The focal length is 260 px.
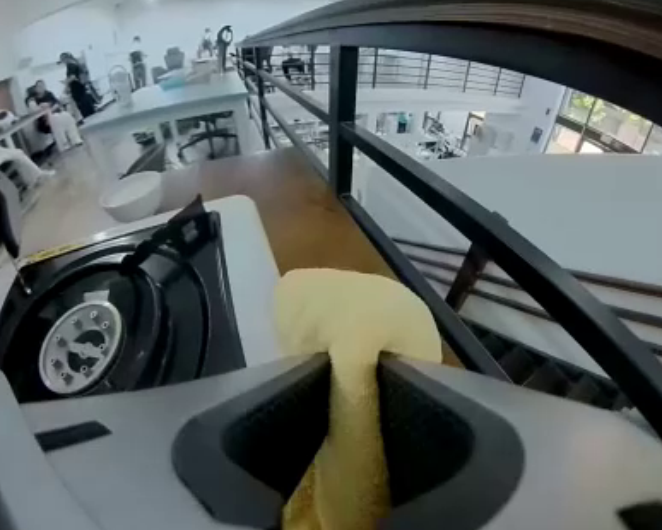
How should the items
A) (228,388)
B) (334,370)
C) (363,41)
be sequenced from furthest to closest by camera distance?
(363,41), (334,370), (228,388)

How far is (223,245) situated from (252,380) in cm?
13.3

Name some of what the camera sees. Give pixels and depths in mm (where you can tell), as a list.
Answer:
- railing (491, 241): 243 mm
- yellow cloth (358, 310): 114 mm
- black burner pan (81, 334)
- stove (243, 274): 176 mm

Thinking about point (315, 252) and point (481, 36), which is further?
point (315, 252)

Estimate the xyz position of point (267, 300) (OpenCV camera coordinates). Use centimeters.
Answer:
(-4.0, 2.3, 16.4)

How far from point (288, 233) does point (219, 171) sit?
242 millimetres

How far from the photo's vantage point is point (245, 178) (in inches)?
16.96

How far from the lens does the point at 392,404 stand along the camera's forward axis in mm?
98

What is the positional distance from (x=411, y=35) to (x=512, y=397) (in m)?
0.326

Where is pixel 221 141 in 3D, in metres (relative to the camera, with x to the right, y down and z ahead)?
(-1.214, -1.305, 2.486)

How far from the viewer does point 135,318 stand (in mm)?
145

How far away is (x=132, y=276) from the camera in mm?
166

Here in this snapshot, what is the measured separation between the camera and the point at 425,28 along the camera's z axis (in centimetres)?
18.4

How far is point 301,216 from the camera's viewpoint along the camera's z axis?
34.9 centimetres

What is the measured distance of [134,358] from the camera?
13.0 centimetres

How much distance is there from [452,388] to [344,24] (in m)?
0.476

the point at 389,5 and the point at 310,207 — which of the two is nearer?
the point at 389,5

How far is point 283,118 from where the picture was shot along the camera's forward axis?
108.5 centimetres
